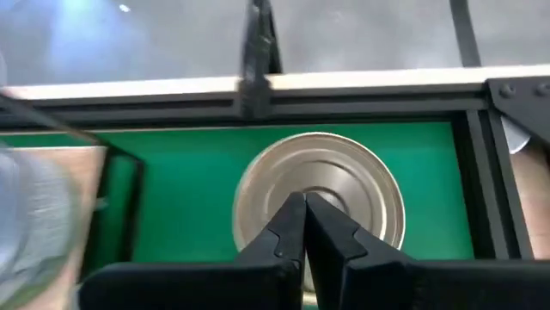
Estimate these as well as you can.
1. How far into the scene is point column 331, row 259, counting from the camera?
roughly 2.7 in
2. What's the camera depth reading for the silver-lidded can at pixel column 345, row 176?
roughly 6.3 in
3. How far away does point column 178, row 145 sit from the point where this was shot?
roughly 8.2 in
